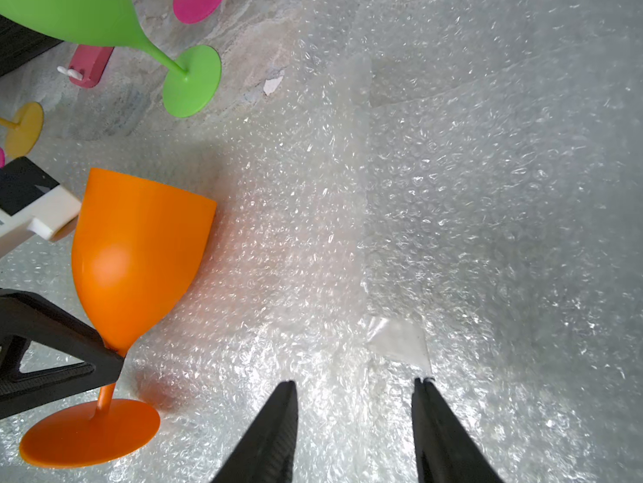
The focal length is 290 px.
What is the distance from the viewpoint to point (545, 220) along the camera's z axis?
0.160 m

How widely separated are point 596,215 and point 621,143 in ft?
0.138

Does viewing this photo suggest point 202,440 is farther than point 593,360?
Yes

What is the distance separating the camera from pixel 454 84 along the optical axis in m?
0.192

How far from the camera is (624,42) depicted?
15.6 cm

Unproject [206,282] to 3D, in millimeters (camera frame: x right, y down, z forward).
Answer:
(-92, 31, 248)

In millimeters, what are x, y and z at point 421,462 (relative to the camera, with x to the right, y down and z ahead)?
(31, 62, 89)

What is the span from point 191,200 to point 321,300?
11.3 centimetres

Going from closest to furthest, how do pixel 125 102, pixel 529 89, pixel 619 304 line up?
pixel 619 304 < pixel 529 89 < pixel 125 102

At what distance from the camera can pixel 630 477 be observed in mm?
131

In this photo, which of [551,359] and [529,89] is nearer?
[551,359]

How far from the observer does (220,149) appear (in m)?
0.266

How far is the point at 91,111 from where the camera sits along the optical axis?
0.352 m

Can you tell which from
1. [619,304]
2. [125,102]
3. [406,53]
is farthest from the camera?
[125,102]

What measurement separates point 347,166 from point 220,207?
0.377 ft

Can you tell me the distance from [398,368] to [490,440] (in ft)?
0.191

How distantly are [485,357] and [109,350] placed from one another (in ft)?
0.826

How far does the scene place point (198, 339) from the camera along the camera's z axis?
242mm

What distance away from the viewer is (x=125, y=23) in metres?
0.232

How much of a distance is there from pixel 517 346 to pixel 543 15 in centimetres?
19.8

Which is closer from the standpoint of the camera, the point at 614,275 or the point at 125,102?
the point at 614,275

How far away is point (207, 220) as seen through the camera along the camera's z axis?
0.232 meters

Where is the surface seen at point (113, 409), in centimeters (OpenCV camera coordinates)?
(-15.2, 11.5, 23.5)
